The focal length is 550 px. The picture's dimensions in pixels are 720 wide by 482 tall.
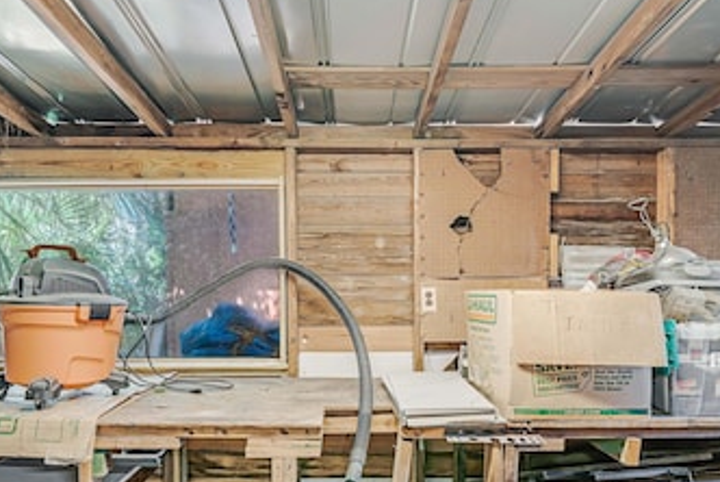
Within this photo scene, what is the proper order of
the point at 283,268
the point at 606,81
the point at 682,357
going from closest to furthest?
the point at 682,357 < the point at 606,81 < the point at 283,268

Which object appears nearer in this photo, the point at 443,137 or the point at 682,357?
the point at 682,357

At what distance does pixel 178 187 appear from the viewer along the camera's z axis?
9.60ft

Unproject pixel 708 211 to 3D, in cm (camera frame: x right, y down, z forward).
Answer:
(183, -14, 292)

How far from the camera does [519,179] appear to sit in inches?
116

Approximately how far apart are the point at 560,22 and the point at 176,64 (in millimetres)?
1476

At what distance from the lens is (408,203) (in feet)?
9.68

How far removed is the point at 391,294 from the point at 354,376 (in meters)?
0.48

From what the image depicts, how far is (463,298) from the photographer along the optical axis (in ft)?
9.42

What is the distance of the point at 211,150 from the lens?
2929mm

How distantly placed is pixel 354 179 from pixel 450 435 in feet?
5.15

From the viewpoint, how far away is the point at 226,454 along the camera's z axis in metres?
2.86

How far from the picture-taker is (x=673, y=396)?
1.79 meters

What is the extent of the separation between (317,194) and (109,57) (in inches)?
46.5

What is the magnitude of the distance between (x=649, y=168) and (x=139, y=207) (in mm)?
2757

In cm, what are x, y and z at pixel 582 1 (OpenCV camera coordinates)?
(72, -77, 187)

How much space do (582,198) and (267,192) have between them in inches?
66.9

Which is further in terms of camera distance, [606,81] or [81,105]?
[81,105]

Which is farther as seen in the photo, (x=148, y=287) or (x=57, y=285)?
(x=148, y=287)

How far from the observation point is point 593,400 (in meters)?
1.79

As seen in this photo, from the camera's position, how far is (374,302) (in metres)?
2.90

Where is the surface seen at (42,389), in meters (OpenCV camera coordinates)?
(-1.10, 0.52, 1.84)

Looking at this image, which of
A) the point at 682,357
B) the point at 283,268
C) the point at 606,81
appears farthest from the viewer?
the point at 283,268
